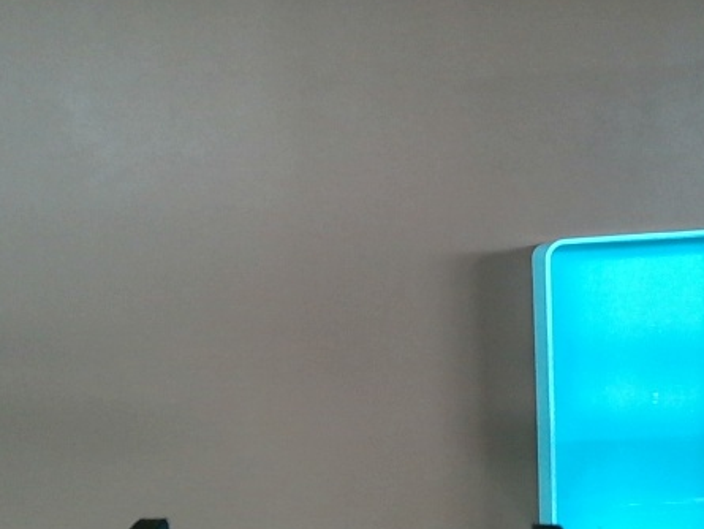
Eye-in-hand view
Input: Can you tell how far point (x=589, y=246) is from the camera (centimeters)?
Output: It's about 53.8 centimeters away.
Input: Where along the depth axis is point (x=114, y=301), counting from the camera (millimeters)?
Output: I'd estimate 581 millimeters.
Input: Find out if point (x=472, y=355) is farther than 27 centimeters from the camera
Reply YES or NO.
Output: YES
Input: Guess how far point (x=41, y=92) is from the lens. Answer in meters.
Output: Its depth is about 0.569 meters.
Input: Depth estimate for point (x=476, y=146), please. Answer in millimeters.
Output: That's 541 millimeters.
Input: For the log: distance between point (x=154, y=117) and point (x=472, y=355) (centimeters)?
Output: The distance is about 35.5 centimeters.
